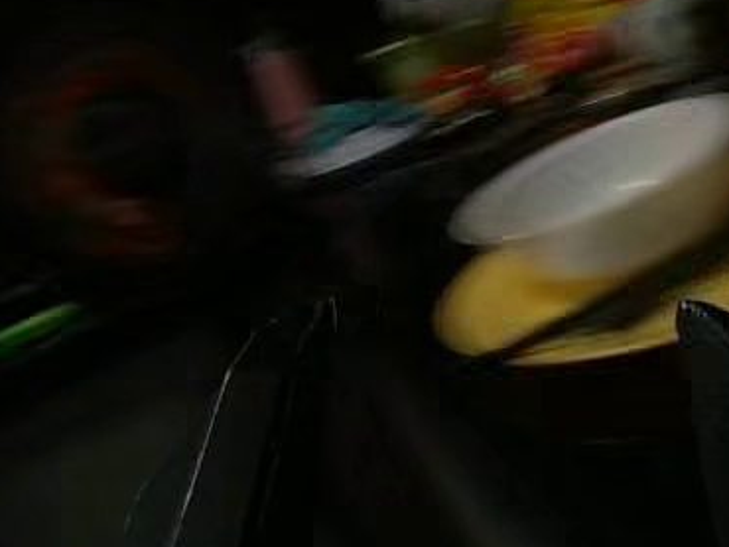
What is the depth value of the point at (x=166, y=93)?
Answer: Around 0.958 metres.
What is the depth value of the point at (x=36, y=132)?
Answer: Around 0.939 metres.
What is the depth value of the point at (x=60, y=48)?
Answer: Around 0.926 metres.
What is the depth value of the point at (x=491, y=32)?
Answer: Around 1.010 metres.
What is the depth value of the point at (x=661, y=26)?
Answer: Around 0.732 metres.
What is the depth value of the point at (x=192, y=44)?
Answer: Around 0.961 metres.
